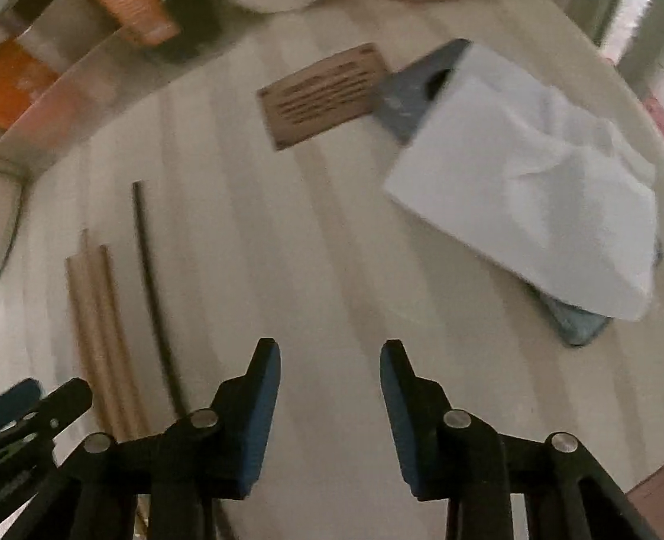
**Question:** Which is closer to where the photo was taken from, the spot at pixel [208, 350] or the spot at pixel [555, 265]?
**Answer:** the spot at pixel [555, 265]

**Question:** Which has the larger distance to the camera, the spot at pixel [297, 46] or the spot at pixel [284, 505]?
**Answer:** the spot at pixel [297, 46]

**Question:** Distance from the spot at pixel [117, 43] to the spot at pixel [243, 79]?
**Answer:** 0.088 m

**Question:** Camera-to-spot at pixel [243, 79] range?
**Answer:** 0.183 m

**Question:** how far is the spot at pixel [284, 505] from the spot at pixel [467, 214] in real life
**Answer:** 0.146 m

